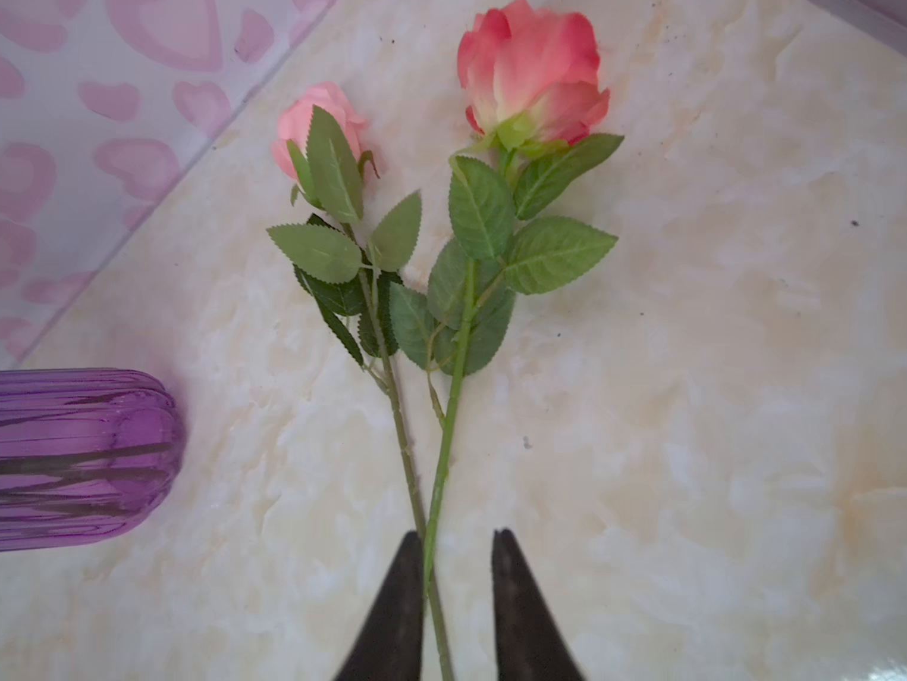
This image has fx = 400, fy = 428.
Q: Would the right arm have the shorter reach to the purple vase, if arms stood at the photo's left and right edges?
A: no
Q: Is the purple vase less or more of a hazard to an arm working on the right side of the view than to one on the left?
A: less
